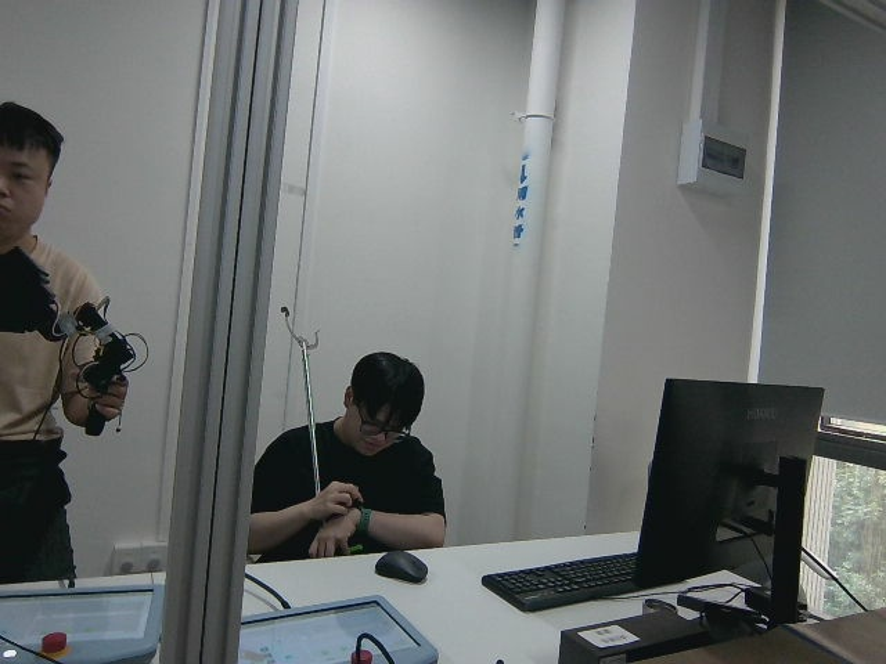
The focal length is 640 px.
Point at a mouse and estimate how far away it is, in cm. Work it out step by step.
Pixel: (402, 566)
Endpoints: (378, 560), (427, 571)
Size in pixels = sqrt((427 - 378)**2 + (571 - 560)**2) = 50 px
Physical size ~ 10.0 cm
Depth = focal length * physical size / size in pixels = 640 * 10.0 / 50 = 128.0 cm
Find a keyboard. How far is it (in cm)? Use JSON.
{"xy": [571, 581], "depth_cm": 127.2}
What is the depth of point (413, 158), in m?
2.714
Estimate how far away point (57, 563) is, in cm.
125.5
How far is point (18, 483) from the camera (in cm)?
133.1
